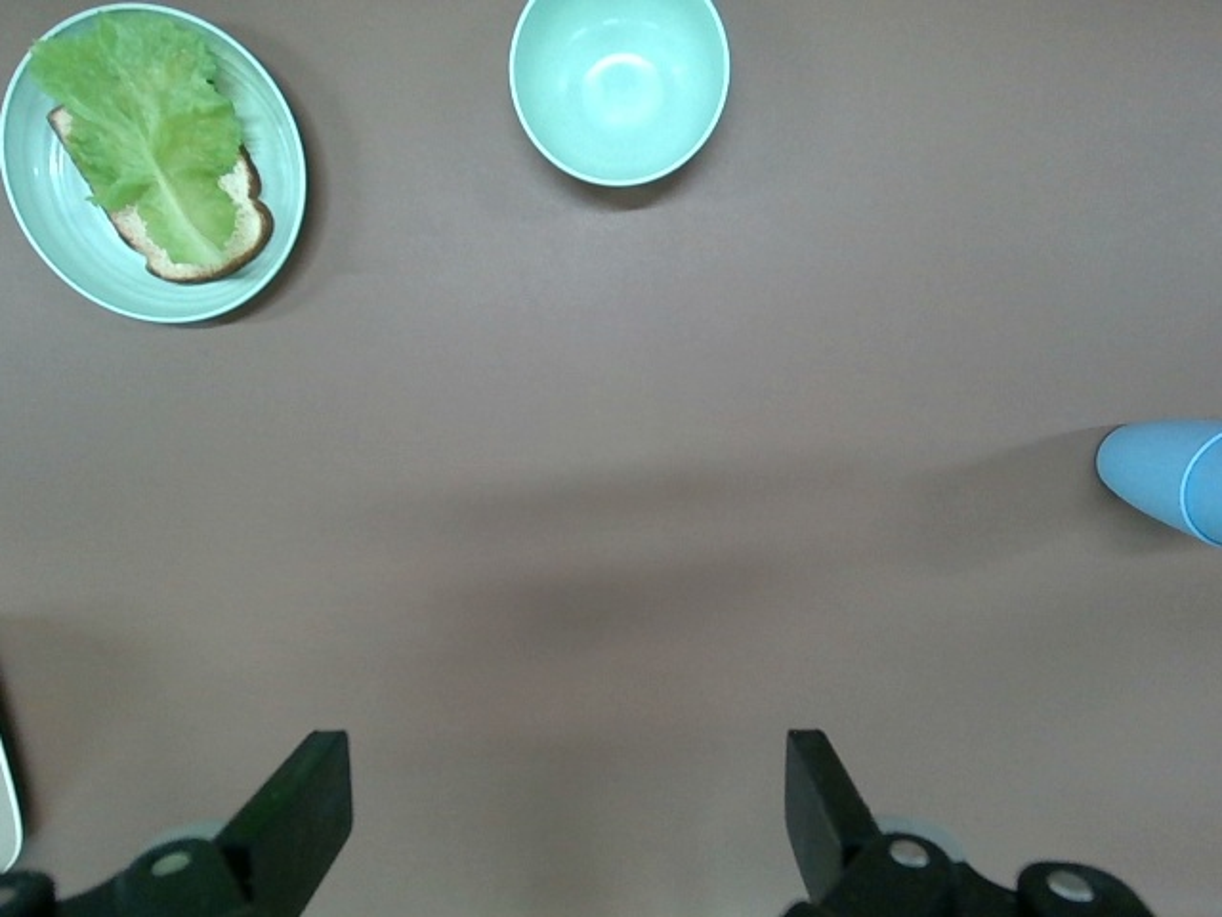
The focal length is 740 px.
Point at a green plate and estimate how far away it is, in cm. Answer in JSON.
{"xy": [289, 144], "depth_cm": 49.1}
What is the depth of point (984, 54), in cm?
49.9
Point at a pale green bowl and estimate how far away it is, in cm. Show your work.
Location: (621, 86)
Endpoints: (512, 94), (726, 94)
Size in pixels = 726 - 512 = 214 px
Actual size: about 13.4 cm
Distance from the camera = focal length * actual size / size in pixels = 740 * 13.4 / 214 = 46.3 cm
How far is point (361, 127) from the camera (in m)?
0.506
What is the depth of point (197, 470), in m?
0.552
